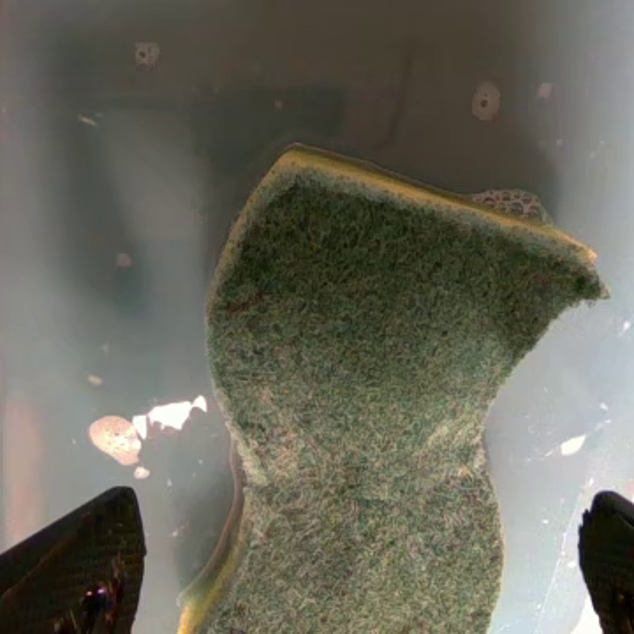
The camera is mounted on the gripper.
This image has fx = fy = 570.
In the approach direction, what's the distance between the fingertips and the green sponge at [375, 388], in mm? ~24 mm
